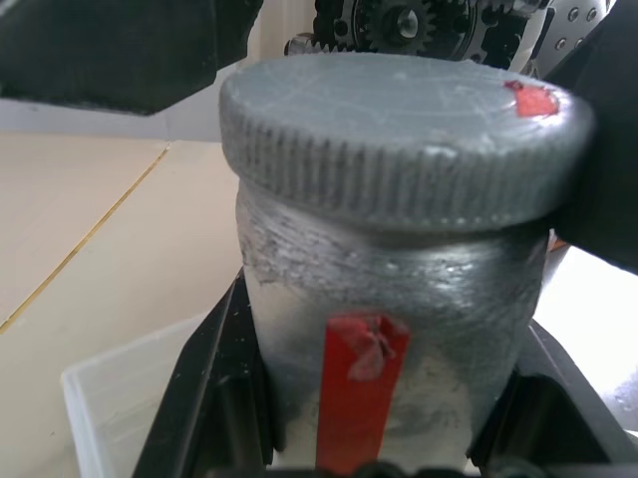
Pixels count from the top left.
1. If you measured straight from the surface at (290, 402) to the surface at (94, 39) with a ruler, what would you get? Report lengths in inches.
About 2.8 inches
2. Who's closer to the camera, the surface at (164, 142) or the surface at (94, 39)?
The surface at (94, 39)
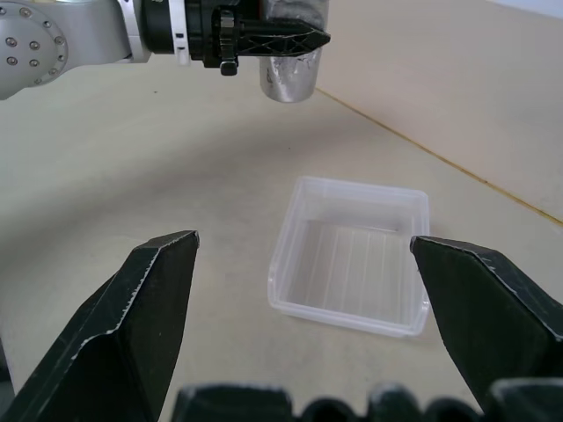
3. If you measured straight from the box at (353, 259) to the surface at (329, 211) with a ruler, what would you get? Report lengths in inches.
About 1.9 inches
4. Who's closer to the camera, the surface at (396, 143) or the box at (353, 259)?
The box at (353, 259)
